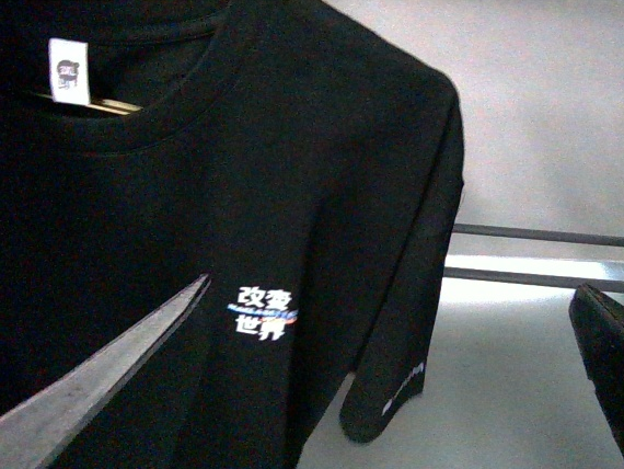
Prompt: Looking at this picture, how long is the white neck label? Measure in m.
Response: 0.032

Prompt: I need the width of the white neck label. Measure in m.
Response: 0.020

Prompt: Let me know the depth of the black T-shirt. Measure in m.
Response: 0.252

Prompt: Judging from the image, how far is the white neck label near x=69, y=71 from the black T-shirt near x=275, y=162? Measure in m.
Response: 0.118

